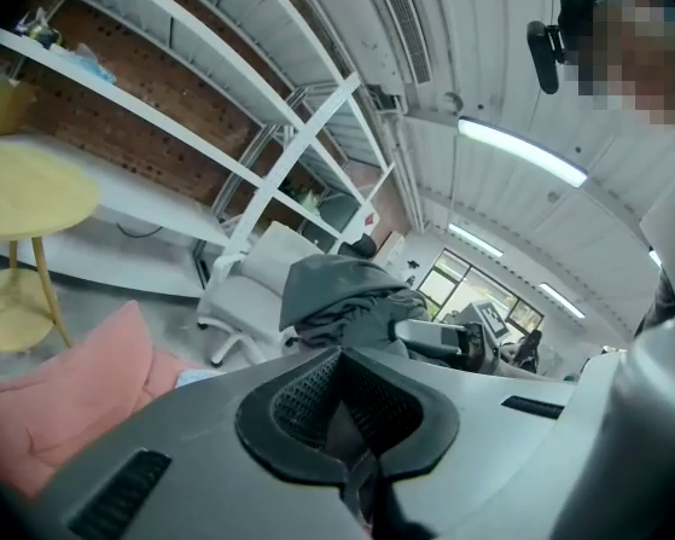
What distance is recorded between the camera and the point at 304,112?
1.370 meters

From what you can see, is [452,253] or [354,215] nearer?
[354,215]

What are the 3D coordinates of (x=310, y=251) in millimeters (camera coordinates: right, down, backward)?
(-193, -131, -1315)

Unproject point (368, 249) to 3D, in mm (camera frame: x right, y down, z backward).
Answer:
(291, -189, -1665)

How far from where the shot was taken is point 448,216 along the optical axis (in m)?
3.809

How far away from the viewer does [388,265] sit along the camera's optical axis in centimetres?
464.5

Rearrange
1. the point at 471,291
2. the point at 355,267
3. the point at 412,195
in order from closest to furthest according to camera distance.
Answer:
the point at 355,267 < the point at 412,195 < the point at 471,291

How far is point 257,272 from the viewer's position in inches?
48.23

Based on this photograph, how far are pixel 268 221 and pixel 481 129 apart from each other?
7.405 feet

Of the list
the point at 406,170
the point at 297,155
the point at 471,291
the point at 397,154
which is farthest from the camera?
the point at 471,291

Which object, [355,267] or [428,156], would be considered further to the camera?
[428,156]

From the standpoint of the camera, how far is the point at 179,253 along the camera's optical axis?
1.224m

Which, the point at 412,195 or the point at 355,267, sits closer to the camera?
the point at 355,267

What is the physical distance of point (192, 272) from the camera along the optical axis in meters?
1.179

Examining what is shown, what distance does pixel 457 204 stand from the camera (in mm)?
3043

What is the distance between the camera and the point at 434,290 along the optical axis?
16.313ft

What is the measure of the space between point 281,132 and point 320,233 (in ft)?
3.657

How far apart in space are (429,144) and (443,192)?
1.220 meters

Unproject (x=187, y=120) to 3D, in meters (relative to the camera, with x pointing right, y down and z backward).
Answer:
(-1.084, -1.064, -0.846)

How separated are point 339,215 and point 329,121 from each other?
3.192 feet

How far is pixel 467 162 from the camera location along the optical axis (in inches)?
77.90

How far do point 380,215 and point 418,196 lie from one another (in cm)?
83.1

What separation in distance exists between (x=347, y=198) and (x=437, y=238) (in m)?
4.089
